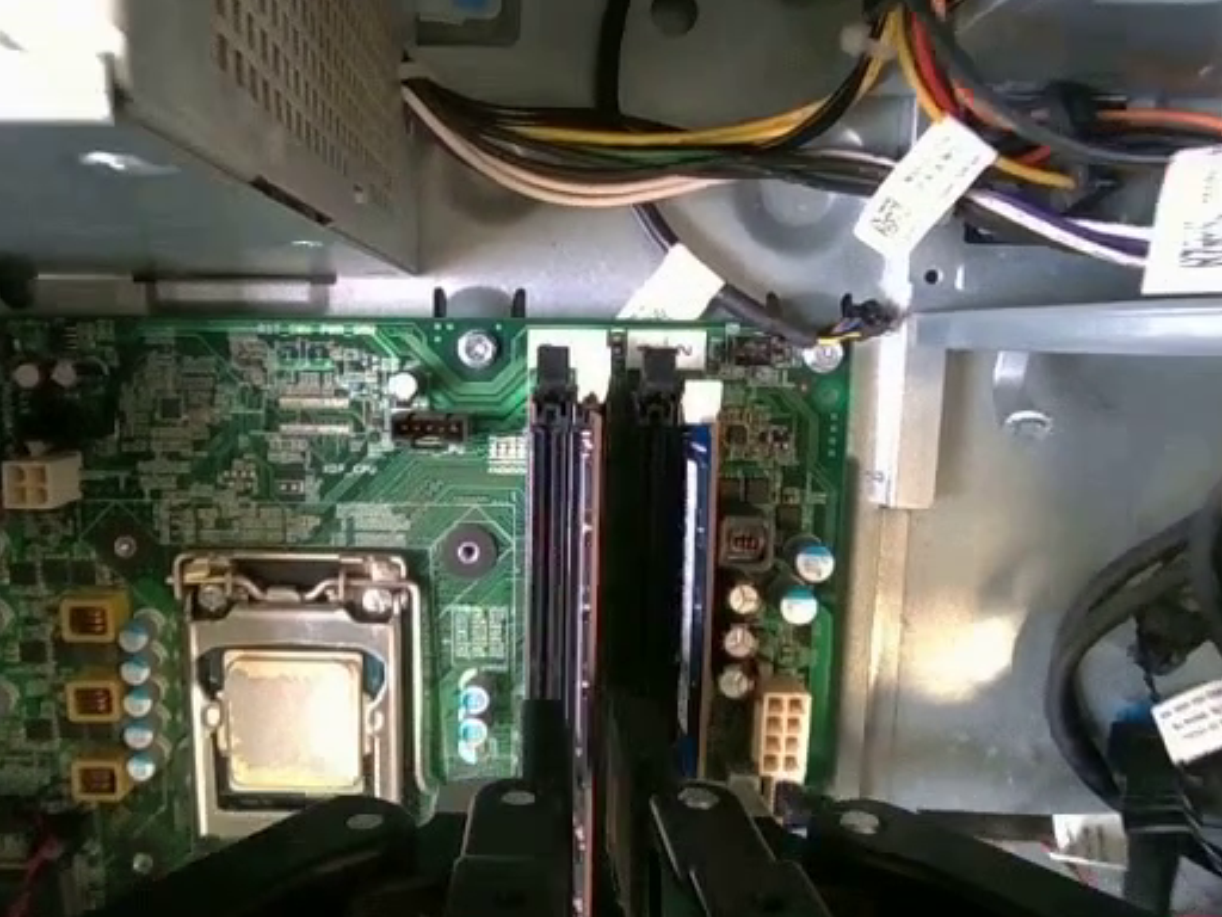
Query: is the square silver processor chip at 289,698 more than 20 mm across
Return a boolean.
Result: True
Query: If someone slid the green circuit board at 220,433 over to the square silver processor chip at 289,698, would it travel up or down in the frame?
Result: down
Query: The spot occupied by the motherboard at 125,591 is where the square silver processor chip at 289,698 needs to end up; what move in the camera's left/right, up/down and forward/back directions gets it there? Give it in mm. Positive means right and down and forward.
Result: -37, -23, 2
